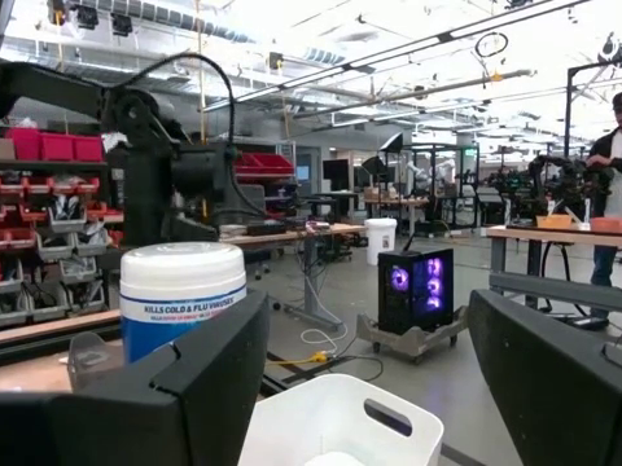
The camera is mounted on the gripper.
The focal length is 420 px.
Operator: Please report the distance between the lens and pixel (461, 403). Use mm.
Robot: about 1859 millimetres
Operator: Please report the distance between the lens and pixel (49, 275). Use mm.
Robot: about 2197 millimetres
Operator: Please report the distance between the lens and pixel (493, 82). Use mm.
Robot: about 4896 millimetres
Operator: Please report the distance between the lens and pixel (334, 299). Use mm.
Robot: about 3434 millimetres
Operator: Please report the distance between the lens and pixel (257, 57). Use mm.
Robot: about 4850 millimetres
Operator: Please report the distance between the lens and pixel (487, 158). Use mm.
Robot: about 4991 millimetres
